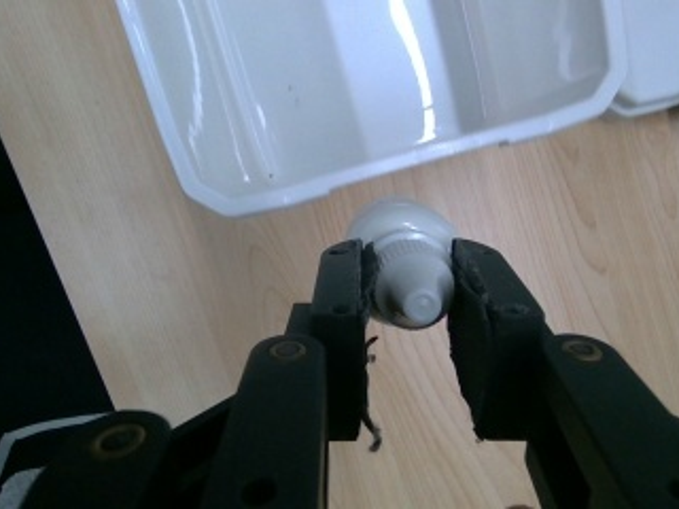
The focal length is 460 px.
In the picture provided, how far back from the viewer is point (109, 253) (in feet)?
1.005

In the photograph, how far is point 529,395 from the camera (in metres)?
0.077

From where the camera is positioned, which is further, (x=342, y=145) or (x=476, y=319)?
(x=342, y=145)

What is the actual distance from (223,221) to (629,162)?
0.273m

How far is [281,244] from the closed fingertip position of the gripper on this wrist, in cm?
20.2

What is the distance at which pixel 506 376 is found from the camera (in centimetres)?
7.7

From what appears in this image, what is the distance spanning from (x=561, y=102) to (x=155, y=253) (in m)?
0.251

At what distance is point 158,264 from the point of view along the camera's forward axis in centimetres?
30.7

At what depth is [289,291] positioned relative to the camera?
0.310 metres

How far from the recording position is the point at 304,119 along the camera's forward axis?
293 millimetres

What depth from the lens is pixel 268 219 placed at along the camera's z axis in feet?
0.994

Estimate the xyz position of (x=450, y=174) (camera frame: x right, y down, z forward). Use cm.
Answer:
(7.4, -5.2, 29.9)

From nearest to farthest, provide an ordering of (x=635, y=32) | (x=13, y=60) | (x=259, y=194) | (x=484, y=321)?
(x=484, y=321) → (x=259, y=194) → (x=635, y=32) → (x=13, y=60)

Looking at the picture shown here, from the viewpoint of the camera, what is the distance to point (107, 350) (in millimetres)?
315

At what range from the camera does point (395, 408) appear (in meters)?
0.321

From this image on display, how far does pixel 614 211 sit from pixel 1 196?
1.713 feet

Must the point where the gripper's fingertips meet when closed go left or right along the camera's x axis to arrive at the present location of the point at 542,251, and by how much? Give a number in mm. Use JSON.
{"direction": "right", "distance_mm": 122}

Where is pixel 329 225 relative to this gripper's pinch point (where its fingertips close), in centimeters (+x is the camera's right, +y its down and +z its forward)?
(-2.2, -2.5, 19.2)

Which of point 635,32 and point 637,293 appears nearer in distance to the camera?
point 635,32

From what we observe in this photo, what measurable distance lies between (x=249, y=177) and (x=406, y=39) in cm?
13.1

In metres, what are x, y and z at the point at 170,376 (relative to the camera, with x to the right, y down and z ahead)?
(-0.113, 0.082, 0.318)

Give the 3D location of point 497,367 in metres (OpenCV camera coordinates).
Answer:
(0.027, 0.019, 0.076)

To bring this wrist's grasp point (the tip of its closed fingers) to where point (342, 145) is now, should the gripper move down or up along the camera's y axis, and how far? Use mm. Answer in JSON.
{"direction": "up", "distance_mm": 76}

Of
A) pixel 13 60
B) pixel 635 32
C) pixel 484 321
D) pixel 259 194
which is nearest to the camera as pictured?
pixel 484 321

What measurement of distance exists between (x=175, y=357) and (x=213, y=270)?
6.5cm

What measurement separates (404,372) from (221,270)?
0.463ft

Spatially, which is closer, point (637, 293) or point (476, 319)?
point (476, 319)
